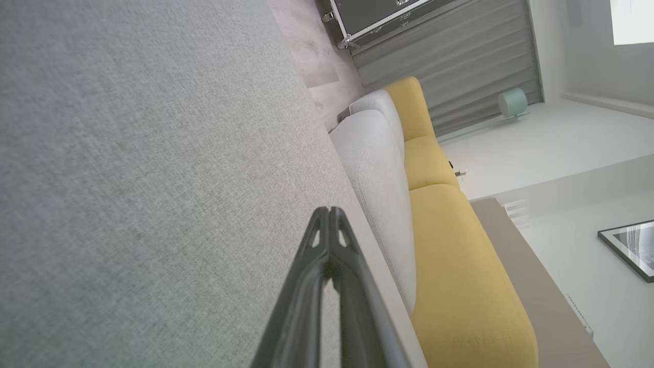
**Question:** Tell me if the mint lamp near (512, 101) is farther away than the spot at (499, 288).
[A] Yes
[B] No
**Answer:** [A]

**Question:** How much distance separates the camera from the spot at (468, 162)?
[A] 2.408 meters
[B] 4.697 meters
**Answer:** [A]

**Question:** Find the depth of the spot at (273, 182).
[A] 0.216 meters
[B] 0.348 meters
**Answer:** [A]

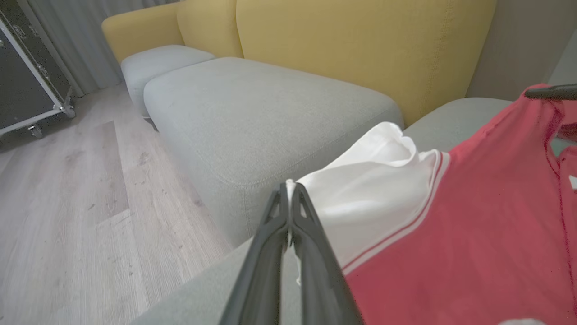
**Question:** Tell me if the spot at (62, 57) is farther away than the spot at (474, 118).
[A] No
[B] Yes
**Answer:** [B]

**Question:** How much distance separates the camera from the spot at (112, 120)?
[A] 0.770 meters
[B] 0.353 meters
[C] 1.679 meters
**Answer:** [C]

**Question:** Find the depth of the spot at (67, 94).
[A] 1.879 meters
[B] 3.021 meters
**Answer:** [A]

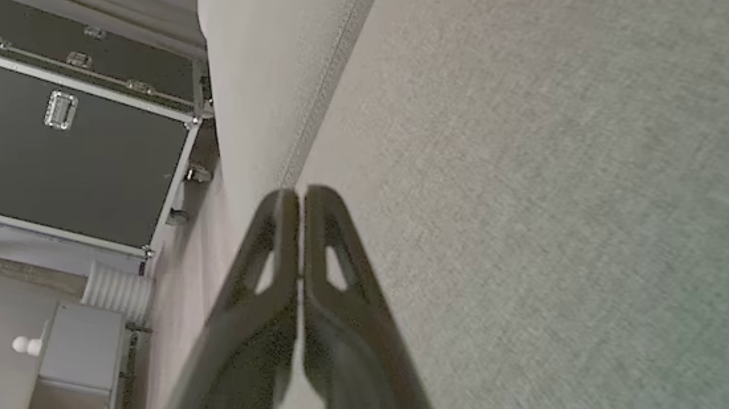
**Question:** Tell me if the spot at (679, 138) is farther away than the spot at (180, 126).
[A] Yes
[B] No
**Answer:** [B]

**Question:** How much distance separates the camera from the spot at (133, 39)?
[A] 1.574 meters
[B] 3.324 meters
**Answer:** [B]

**Question:** Find the depth of the spot at (126, 57).
[A] 1.442 meters
[B] 2.973 meters
**Answer:** [B]

